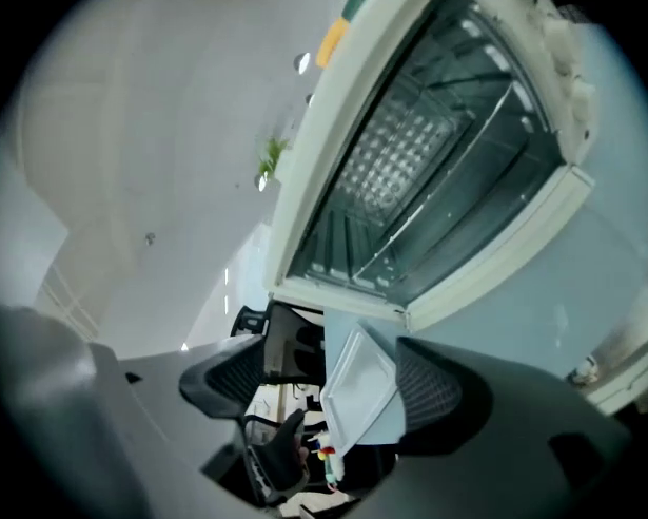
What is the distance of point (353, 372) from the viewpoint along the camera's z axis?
0.373 meters

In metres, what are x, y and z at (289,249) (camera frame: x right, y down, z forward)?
(-0.034, -0.010, 0.155)

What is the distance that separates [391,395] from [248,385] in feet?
0.974

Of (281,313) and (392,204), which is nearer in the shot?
(392,204)

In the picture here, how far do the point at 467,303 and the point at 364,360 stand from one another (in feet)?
0.944

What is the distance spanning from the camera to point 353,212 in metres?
0.389

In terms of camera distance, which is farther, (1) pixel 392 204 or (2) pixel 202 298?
(2) pixel 202 298

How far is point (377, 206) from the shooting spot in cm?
37.2

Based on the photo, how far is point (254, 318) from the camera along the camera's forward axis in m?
0.822

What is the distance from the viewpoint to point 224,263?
319.4 cm

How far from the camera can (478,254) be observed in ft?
0.506

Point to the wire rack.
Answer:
(412, 186)

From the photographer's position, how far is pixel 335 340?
532mm

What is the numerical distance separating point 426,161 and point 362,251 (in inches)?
9.67

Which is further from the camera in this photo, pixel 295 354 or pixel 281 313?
pixel 281 313

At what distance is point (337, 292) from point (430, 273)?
0.163m

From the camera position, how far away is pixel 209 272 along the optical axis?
2793mm

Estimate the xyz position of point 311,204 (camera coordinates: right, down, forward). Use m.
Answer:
(-0.010, -0.043, 0.121)
